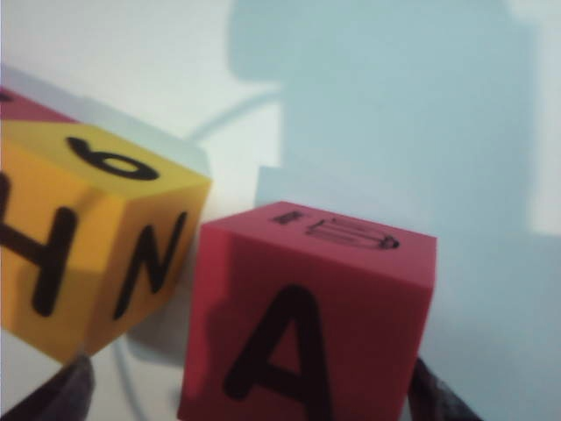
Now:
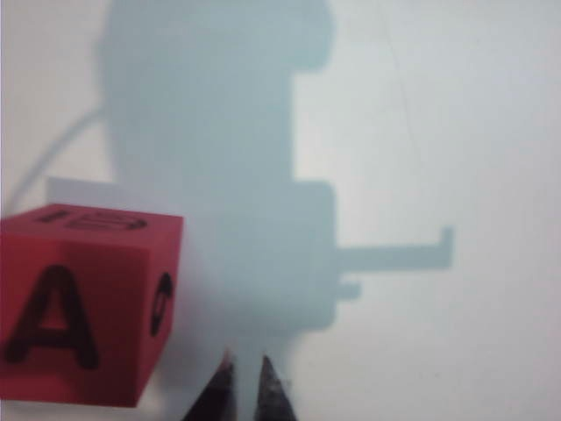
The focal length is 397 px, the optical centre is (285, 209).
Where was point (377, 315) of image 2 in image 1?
out of view
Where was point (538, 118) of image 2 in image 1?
out of view
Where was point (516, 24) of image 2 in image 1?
out of view
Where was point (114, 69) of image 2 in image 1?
[362, 39]
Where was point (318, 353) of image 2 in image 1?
out of view
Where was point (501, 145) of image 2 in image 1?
out of view
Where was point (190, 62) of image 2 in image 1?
[465, 26]
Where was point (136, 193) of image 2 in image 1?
[366, 195]
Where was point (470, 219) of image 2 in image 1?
out of view
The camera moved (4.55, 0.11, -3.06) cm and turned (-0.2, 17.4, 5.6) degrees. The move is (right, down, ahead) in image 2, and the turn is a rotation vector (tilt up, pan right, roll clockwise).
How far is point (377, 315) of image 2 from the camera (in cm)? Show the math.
Same point in image 1: out of view, so can't triangulate
Depth ≈ 17.5 cm
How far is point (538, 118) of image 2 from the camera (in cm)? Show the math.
Same point in image 1: out of view, so can't triangulate
Depth ≈ 16.6 cm
